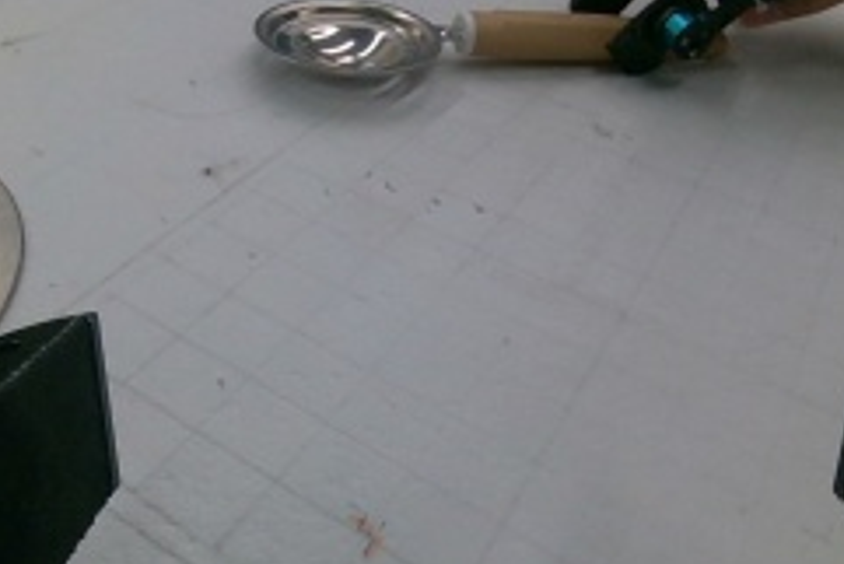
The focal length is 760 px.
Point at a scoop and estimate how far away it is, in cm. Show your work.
Location: (351, 36)
Edge pixels: (257, 36), (611, 36)
Size in pixels = 611 - 257 = 354 px
Real size ~ 14.5 cm
Depth = focal length * real size / size in pixels = 760 * 14.5 / 354 = 31.1 cm
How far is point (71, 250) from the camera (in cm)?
21.8
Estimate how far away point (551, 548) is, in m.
0.166
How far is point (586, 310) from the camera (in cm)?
22.0
